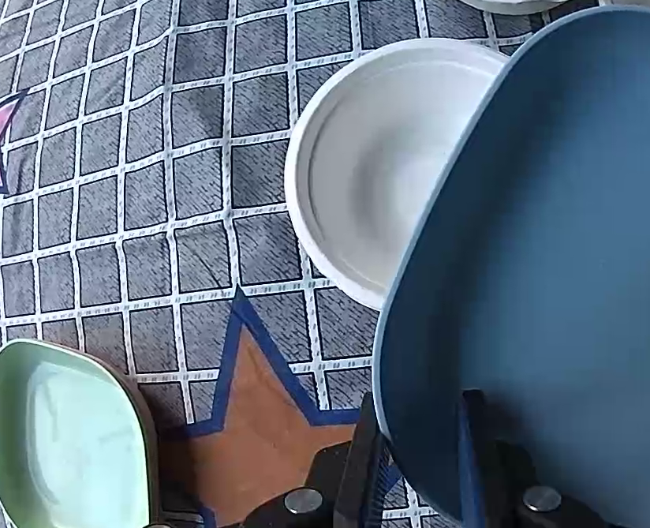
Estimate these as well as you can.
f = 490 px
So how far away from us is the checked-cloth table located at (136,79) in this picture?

28.3cm.

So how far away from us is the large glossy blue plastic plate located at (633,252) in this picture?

10.7cm.

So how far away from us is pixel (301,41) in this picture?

26.2cm.

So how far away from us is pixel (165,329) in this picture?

26.0cm.

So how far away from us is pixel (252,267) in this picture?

25.1cm.

